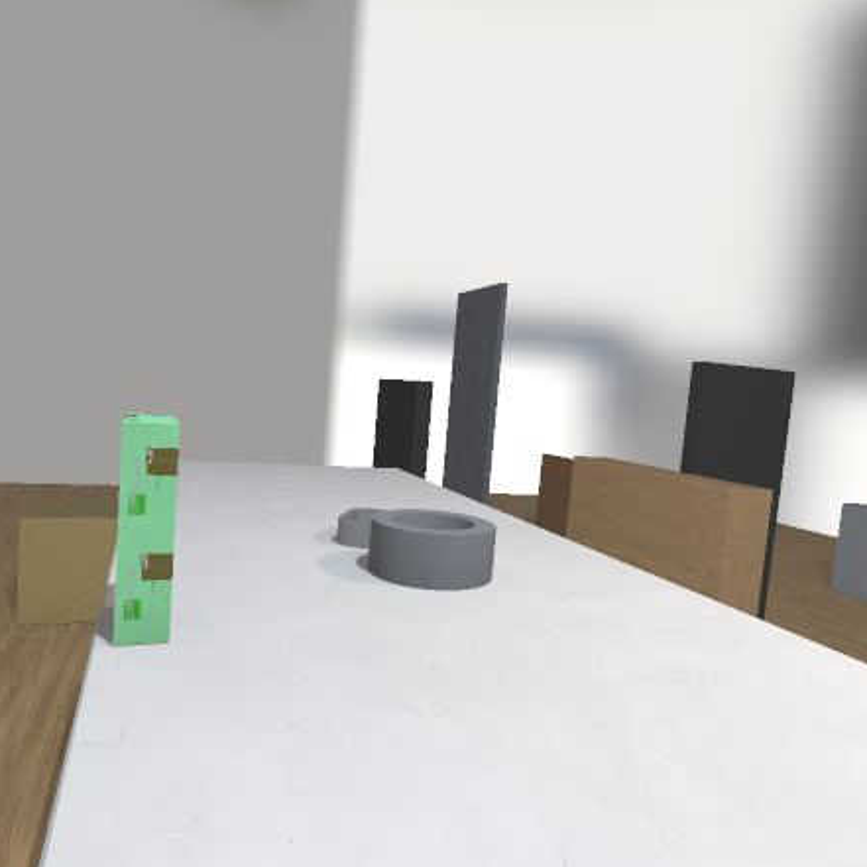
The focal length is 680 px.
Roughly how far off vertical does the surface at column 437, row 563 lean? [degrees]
0°.
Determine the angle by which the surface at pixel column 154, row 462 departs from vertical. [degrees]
0°.
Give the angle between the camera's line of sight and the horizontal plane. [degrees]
4°.
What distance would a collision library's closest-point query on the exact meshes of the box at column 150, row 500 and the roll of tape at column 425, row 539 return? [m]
0.187 m.
